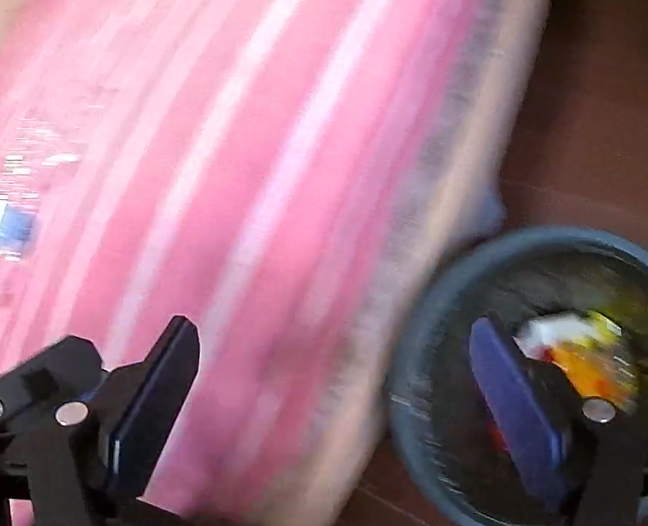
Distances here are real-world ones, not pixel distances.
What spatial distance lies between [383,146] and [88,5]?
626 millimetres

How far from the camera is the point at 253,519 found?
1.243 ft

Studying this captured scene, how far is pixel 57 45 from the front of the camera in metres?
0.621

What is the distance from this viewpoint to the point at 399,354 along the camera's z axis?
0.390 metres

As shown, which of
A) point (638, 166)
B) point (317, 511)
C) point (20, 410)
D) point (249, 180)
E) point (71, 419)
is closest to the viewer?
point (71, 419)

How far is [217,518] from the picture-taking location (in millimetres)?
337

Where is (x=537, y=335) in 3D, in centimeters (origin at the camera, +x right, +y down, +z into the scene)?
(26.5, 9.6, 51.8)

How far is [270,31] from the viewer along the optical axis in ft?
1.062

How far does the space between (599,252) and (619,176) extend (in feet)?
1.167

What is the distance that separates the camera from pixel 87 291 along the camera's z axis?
13.13 inches

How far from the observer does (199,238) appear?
0.321 meters

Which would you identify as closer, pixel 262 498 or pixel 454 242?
pixel 262 498

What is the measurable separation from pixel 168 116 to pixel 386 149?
0.179 m

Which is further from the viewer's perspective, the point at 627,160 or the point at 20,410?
the point at 627,160

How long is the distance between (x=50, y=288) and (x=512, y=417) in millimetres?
398

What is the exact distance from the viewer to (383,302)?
1.440ft

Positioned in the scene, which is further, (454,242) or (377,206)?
(454,242)

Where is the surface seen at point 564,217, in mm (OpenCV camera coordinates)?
(365, -61, 617)

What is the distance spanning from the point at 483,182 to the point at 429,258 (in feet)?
0.450

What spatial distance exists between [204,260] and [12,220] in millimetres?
267

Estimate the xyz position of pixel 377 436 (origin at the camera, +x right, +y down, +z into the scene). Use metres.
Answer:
(0.064, 0.215, 0.529)

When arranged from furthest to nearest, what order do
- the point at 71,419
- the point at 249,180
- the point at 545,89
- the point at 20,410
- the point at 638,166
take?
the point at 545,89 > the point at 638,166 > the point at 249,180 > the point at 20,410 > the point at 71,419

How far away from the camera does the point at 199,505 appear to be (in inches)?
12.80
